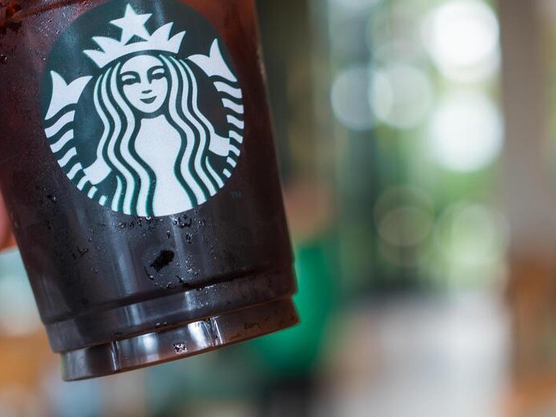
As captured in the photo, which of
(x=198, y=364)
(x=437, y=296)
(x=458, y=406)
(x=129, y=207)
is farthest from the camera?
(x=437, y=296)

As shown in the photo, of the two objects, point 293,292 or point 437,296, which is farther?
point 437,296

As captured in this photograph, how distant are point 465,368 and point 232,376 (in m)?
3.29

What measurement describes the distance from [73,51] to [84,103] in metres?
0.03

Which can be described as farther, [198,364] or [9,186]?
[198,364]

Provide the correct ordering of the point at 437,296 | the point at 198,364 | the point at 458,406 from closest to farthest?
the point at 198,364, the point at 458,406, the point at 437,296

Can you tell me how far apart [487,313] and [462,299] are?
4.00 feet

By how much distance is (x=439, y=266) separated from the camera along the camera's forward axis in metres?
13.5

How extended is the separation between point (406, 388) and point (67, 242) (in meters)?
7.52

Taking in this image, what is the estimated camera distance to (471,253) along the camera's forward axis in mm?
13631

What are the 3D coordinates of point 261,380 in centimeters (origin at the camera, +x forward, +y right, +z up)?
(592, -8, -90)

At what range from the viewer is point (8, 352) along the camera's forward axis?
3.84m

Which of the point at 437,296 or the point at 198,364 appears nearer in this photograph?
the point at 198,364

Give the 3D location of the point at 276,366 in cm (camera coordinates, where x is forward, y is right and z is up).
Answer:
(588, -1, -82)

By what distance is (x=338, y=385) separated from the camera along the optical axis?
7.65 meters

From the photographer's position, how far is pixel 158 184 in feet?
2.11

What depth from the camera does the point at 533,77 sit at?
6.90 meters

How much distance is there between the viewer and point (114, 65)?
2.09 feet

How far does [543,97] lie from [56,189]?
21.4 ft

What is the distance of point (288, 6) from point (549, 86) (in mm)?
1859

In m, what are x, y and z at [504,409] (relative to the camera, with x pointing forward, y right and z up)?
(2.83, 0.57, -0.51)

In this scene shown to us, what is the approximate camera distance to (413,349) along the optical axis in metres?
9.86

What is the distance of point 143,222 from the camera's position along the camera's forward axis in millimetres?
648
